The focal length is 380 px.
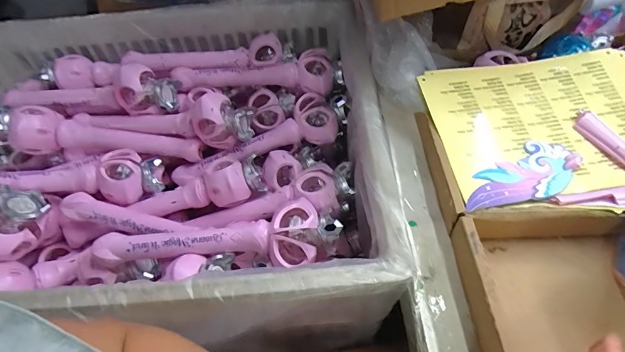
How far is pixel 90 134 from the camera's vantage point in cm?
69.9

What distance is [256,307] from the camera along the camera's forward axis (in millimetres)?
415

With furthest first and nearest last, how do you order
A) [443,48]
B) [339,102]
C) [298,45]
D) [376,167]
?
[298,45] → [339,102] → [443,48] → [376,167]

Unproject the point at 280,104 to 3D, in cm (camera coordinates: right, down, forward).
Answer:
(-6.6, -14.5, 76.7)

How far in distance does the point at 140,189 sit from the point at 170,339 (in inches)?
14.99

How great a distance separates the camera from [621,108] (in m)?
0.52

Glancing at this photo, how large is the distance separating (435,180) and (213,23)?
21.54 inches

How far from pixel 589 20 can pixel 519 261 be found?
0.50 meters

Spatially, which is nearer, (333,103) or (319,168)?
(319,168)

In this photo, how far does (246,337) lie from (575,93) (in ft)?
2.03

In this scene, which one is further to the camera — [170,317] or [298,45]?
[298,45]

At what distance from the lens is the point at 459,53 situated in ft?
2.04

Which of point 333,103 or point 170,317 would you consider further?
point 333,103

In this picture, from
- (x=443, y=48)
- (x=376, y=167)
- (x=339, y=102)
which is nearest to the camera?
(x=376, y=167)

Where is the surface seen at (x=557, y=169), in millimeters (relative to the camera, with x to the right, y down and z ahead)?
(305, -8, 470)

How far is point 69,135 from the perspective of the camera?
687 mm

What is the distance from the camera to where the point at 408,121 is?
1.861 feet

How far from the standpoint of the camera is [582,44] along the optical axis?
1.881 ft

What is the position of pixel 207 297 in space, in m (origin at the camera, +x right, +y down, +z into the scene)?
(-0.115, 0.133, 0.414)

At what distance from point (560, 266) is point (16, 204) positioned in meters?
0.76

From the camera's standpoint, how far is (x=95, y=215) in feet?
2.03

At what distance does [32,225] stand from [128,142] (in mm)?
205

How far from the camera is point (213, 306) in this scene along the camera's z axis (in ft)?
1.37
